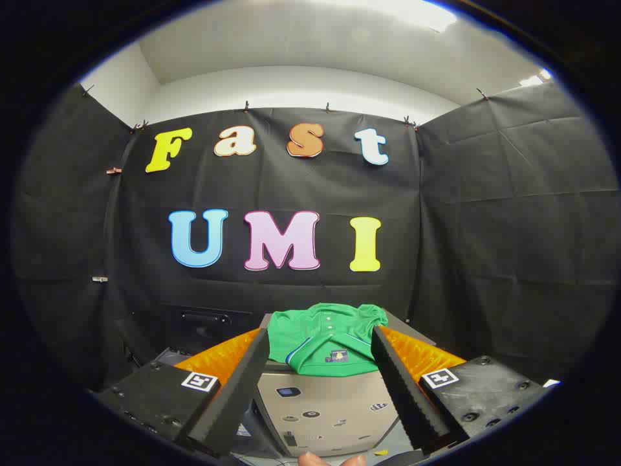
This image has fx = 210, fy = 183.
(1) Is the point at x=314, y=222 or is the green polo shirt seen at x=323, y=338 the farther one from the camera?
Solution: the point at x=314, y=222
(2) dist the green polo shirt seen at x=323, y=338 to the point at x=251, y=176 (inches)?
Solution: 36.1 inches
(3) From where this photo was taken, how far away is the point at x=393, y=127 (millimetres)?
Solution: 1085 millimetres
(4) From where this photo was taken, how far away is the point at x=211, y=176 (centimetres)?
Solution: 99.0 centimetres
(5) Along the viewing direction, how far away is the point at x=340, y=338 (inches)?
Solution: 13.9 inches
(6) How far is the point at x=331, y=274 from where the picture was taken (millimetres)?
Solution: 990 millimetres
